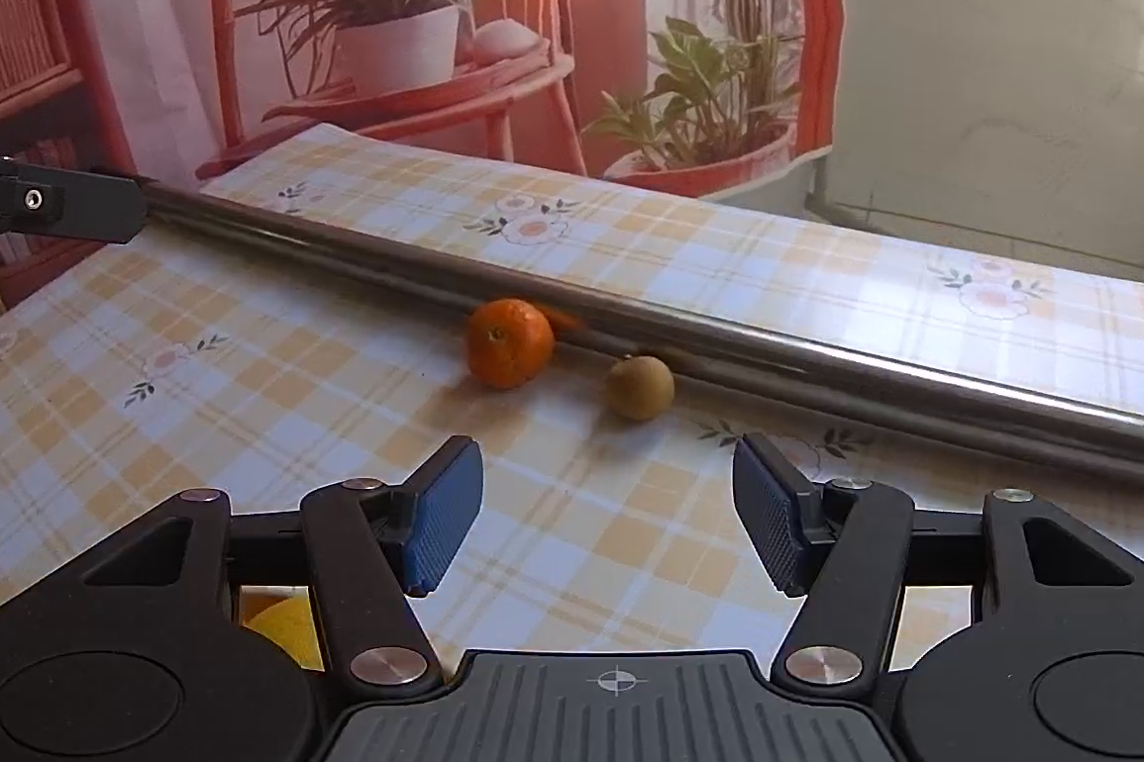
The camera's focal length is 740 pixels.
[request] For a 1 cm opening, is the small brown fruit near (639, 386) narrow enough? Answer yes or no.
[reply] No.
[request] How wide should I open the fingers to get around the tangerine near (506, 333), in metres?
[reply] ~0.037 m.
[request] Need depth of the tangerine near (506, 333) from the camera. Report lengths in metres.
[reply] ~0.307 m.
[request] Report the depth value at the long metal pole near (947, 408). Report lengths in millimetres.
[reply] ~260 mm.
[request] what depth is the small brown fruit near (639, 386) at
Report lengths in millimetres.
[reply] ~289 mm.
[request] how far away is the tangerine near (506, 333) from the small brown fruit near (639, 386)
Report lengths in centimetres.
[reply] ~6.1 cm.
